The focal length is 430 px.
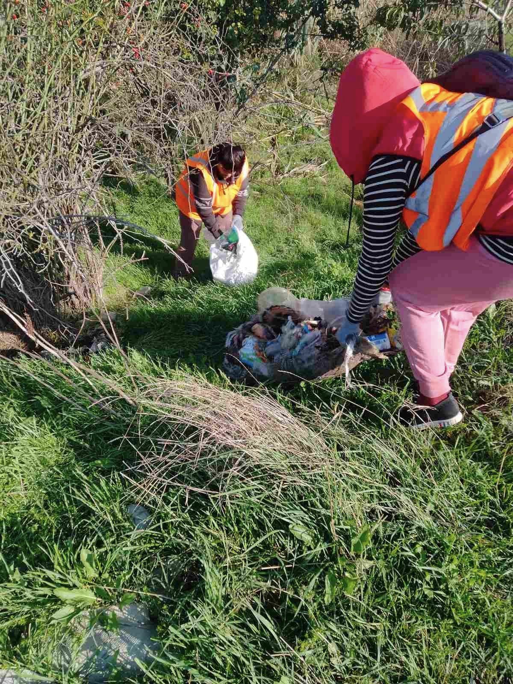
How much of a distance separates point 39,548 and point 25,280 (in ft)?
6.49

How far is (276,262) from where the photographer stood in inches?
170

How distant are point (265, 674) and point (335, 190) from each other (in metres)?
4.87

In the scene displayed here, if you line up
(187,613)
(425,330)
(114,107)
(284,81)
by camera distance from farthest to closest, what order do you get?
1. (284,81)
2. (114,107)
3. (425,330)
4. (187,613)

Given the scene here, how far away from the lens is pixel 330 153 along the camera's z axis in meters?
5.80

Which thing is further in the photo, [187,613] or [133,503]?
[133,503]

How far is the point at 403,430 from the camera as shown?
2232 millimetres

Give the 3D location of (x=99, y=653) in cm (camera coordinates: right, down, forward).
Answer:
(-62, 123, 171)

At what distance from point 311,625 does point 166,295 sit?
2.93 meters

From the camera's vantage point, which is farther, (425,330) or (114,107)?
(114,107)

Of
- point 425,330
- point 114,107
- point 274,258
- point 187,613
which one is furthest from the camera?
point 274,258

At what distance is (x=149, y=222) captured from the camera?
4.89m

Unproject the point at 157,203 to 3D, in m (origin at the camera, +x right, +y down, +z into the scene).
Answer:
(-1.15, -1.62, 5.05)

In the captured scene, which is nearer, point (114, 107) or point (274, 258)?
point (114, 107)

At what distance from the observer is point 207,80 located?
3684mm

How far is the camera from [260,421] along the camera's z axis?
83.9 inches

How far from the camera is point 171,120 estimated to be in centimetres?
285

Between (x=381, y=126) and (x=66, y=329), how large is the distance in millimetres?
2776

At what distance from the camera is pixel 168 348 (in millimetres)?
3217

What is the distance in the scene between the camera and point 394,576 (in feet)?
5.62

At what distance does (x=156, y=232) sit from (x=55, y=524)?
3.48m

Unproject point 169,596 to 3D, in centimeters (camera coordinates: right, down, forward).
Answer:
(-37, 106, 180)

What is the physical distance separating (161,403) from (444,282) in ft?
4.76
